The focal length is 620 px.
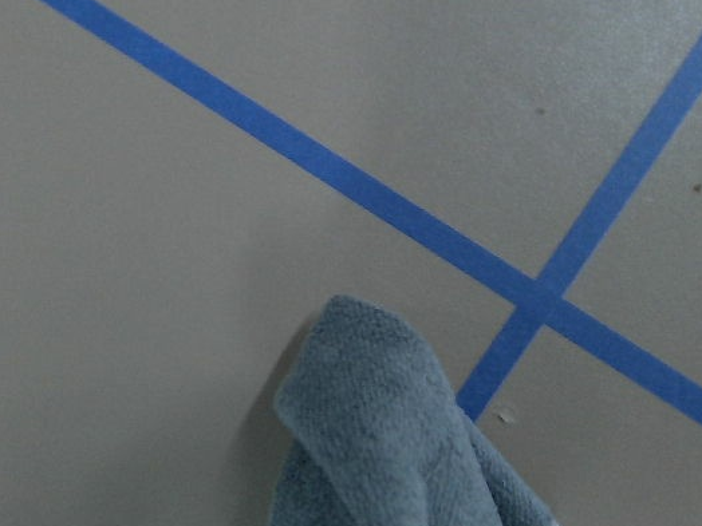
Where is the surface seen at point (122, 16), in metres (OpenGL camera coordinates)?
(-0.077, 0.084, -0.208)

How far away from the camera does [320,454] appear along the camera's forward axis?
6.26 inches

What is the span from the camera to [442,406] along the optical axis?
0.167 m

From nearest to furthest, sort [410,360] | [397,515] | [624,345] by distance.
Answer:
[397,515] → [410,360] → [624,345]

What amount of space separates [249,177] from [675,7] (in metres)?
0.145

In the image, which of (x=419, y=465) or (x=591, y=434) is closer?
(x=419, y=465)

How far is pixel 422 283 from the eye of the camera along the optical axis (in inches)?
7.92

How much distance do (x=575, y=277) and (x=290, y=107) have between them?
0.107 meters

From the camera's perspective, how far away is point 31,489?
0.699ft

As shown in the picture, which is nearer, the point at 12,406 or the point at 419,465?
the point at 419,465

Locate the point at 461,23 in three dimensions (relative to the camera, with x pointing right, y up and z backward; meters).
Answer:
(0.036, 0.077, -0.199)

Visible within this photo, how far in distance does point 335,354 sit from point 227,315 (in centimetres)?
5.0

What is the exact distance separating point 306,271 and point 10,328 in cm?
10.5

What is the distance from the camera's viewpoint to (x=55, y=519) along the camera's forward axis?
213 millimetres

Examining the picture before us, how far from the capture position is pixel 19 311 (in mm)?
212

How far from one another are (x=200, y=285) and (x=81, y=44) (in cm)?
9.2

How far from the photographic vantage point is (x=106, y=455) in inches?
8.30

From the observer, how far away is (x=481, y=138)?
19.9 cm

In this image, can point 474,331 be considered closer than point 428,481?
No

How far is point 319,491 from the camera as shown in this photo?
0.525 ft

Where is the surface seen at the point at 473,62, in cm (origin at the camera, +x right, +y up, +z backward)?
(3.9, 6.5, -19.9)

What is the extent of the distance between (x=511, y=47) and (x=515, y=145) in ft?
0.103

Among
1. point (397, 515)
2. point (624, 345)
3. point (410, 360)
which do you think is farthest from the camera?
point (624, 345)
